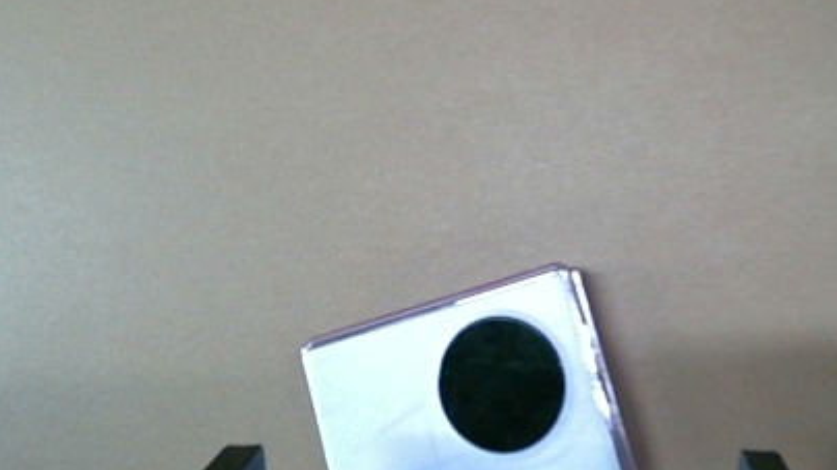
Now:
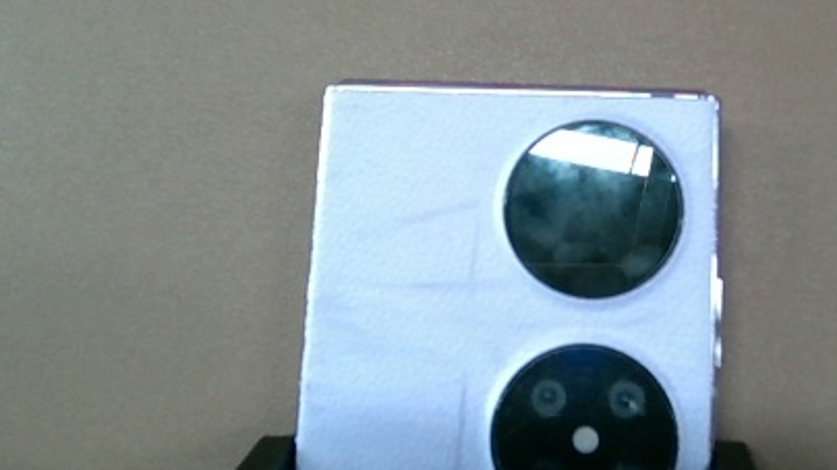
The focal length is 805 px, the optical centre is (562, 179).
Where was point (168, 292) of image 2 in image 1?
out of view
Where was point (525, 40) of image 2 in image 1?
[446, 234]
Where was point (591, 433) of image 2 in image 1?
out of view
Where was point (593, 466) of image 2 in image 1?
out of view
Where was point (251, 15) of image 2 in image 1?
[252, 268]
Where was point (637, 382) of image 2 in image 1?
out of view
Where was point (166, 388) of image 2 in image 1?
out of view
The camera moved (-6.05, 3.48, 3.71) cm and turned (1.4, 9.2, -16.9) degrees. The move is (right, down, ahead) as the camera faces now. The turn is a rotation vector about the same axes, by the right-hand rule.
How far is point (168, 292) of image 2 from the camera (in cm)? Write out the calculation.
Match in image 1: out of view, so can't triangulate
Estimated depth ~ 16.6 cm
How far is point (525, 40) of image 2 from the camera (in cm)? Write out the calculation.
Match in image 1: (446, 234)
Lens distortion: small
Without the rotation = (446, 234) rotated by (-1.4, -9.2, 16.9) degrees = (297, 199)
Shift in x = 297 - 525 = -228 px
Pixels from centre = 297 - 562 = -265 px
Depth = (focal length * move right - pixels from centre * move ahead) / shift = (805 * (-6.05) - (-265) * 3.71) / (-228) = (-4870.25 - (-983.15)) / (-228) = -3887.1 / (-228) = 17.0 cm
